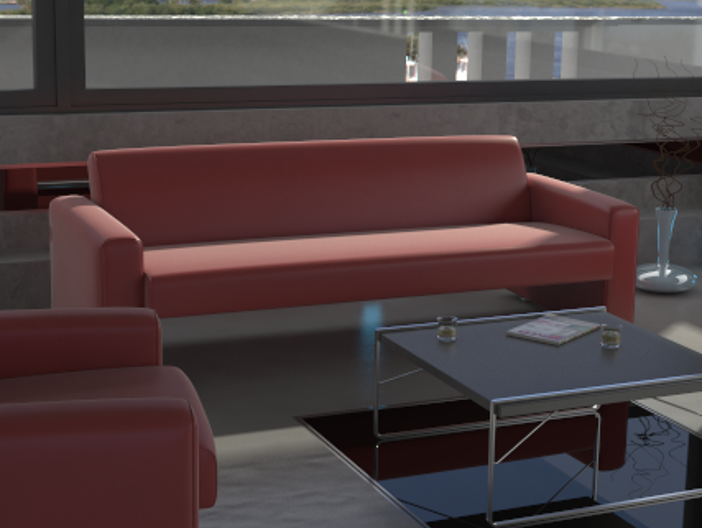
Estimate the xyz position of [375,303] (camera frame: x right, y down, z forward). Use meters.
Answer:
(0.13, 0.21, 7.66)

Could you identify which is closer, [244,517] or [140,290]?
[244,517]

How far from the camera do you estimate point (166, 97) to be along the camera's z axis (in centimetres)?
765

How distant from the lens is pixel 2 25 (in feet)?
24.0

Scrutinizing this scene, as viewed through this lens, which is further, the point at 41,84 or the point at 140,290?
the point at 41,84

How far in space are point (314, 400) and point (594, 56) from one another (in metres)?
3.56

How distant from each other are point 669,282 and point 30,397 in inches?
173

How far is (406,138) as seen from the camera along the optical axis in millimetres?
7346

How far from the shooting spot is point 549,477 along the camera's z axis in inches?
205

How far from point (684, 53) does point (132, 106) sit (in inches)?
138

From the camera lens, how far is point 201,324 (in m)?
7.19

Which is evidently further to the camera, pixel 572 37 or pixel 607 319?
pixel 572 37

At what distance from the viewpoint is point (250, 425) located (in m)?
5.73

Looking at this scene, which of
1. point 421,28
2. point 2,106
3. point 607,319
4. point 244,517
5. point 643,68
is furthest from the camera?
point 643,68

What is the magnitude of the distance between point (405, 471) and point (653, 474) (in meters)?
0.90

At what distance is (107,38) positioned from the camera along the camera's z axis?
7.53 metres

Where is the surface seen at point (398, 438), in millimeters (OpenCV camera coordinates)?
(185, 669, 5609)

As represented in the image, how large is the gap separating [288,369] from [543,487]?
1.69 meters

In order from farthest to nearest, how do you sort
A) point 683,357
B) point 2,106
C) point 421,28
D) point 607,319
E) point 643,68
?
1. point 643,68
2. point 421,28
3. point 2,106
4. point 607,319
5. point 683,357

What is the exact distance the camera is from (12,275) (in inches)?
280

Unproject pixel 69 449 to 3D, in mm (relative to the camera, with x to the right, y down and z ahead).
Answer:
(-707, 468, 3721)

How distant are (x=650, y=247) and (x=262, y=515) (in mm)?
4334

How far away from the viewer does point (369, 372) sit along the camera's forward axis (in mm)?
6443
